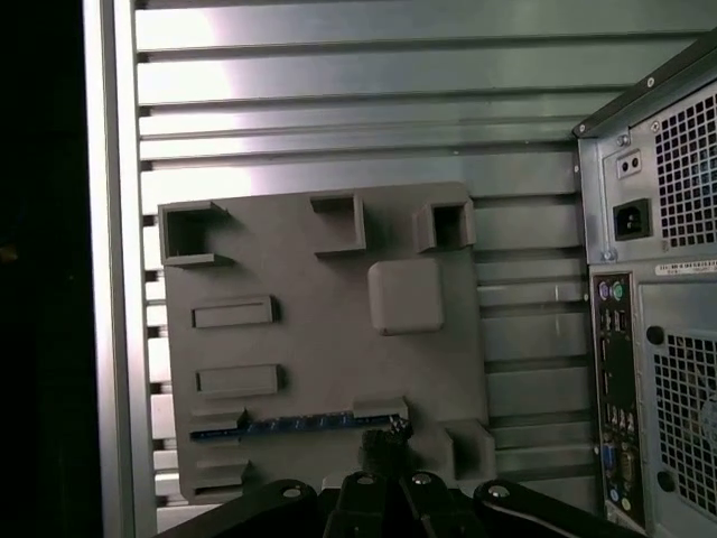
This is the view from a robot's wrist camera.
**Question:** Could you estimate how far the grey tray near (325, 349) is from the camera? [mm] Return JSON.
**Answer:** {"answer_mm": 309}

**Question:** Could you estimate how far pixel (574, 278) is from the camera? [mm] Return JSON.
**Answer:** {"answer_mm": 324}

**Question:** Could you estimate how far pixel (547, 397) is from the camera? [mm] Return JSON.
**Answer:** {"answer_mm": 320}

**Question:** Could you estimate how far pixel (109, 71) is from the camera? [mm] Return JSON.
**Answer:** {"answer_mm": 321}

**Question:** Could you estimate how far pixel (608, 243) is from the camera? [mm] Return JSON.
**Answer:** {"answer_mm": 308}

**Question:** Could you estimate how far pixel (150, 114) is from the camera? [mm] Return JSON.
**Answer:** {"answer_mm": 322}

